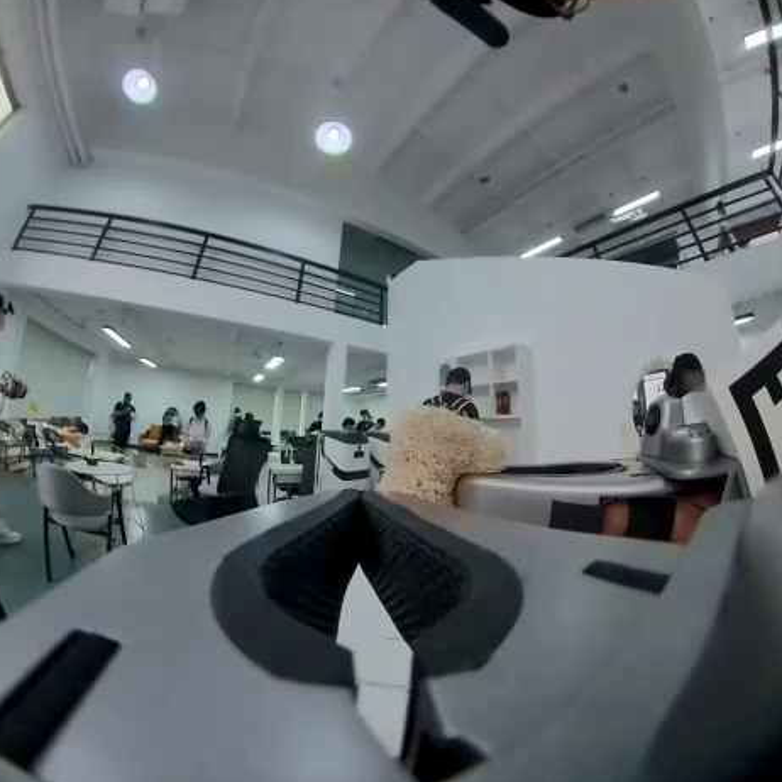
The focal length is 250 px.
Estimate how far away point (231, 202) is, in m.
3.36
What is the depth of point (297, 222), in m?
3.88
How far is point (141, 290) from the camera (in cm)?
250.6
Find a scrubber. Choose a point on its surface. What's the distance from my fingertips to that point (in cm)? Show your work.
Where the fingertips would meet: at (373, 482), depth ~ 11.0 cm
Scrubber: at (446, 452), depth ~ 13.4 cm
Forward = object depth - fingertip depth = 13.4 - 11.0 = 2.4 cm
Right of the fingertips ~ 4.2 cm
Down from the fingertips ~ -0.4 cm
Distance = sqrt(forward**2 + right**2 + down**2) = sqrt(2.4**2 + 4.2**2 + (-0.4)**2) = 4.9 cm
